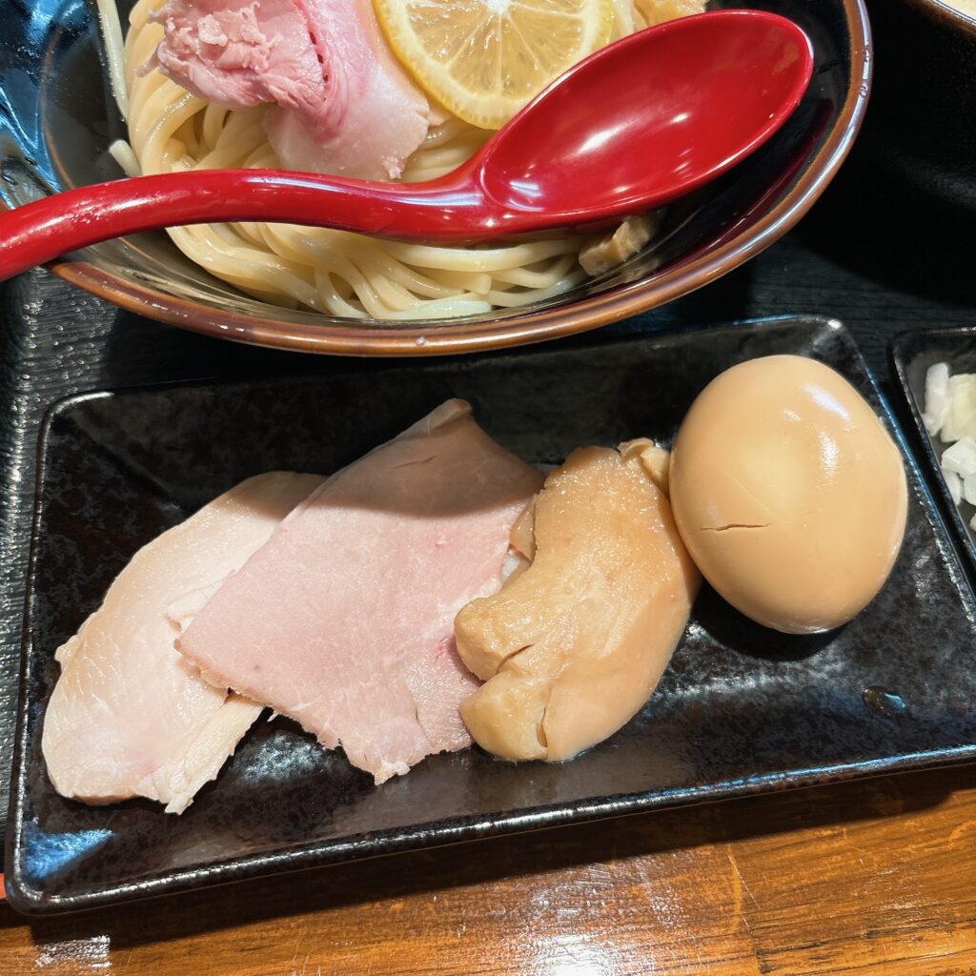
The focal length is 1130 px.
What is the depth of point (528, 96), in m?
0.224
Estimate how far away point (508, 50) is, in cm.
22.3
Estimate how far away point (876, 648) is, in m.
0.228
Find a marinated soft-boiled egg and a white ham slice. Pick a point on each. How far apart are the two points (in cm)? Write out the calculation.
Marinated soft-boiled egg: at (787, 494), depth ≈ 21.0 cm
White ham slice: at (374, 594), depth ≈ 22.9 cm
Difference in the image plane ≈ 8.1 cm
Depth difference = 22.9 − 21.0 = 1.9 cm
Total distance = √(difference in the image plane² + depth difference²) = √(8.1² + 1.9²) = 8.3 cm
